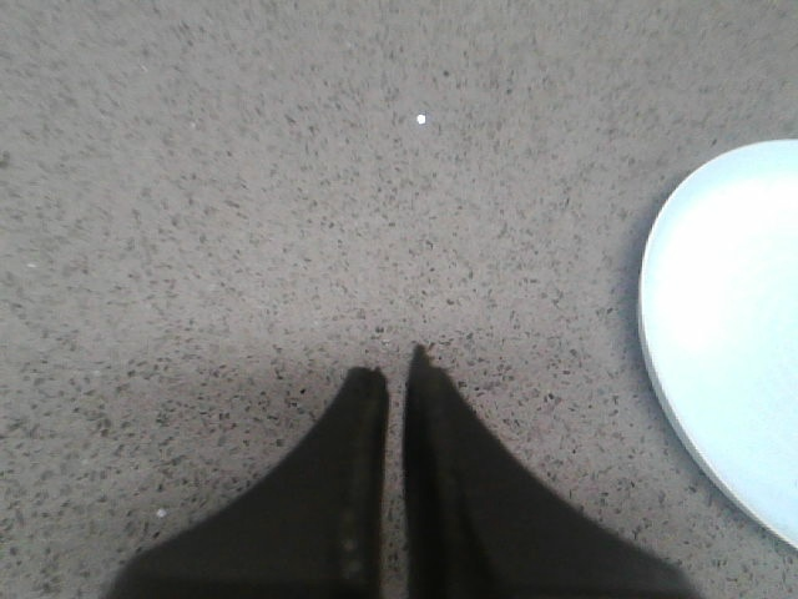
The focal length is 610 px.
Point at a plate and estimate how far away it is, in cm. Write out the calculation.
Pixel: (718, 275)
Opposite edges: (718, 157), (718, 486)
Span in pixels = 486 - 157 = 329 px
Physical span ≈ 13.6 cm
Depth = focal length × physical span / span in pixels = 610 × 13.6 / 329 = 25.2 cm
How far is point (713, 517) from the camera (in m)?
0.223
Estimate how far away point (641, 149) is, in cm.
29.1
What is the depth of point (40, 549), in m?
0.197
